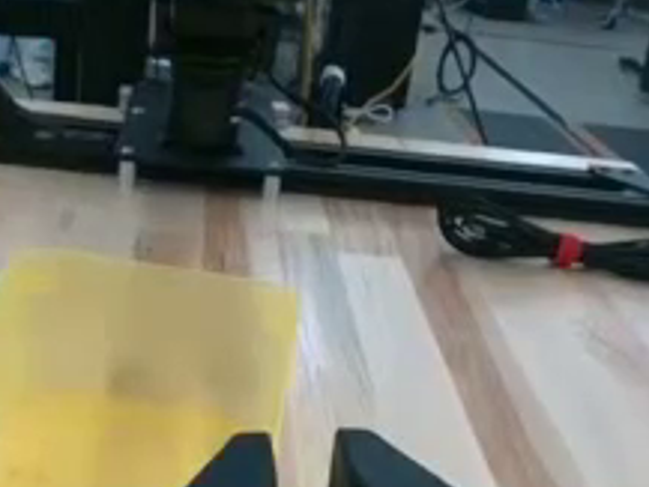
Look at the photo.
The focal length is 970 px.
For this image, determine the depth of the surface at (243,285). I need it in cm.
41.6 centimeters

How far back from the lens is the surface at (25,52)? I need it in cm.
111.8 centimeters

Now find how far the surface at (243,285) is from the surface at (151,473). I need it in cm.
8.9 centimeters

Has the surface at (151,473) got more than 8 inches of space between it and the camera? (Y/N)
Y

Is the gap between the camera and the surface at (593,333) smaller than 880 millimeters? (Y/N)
Y

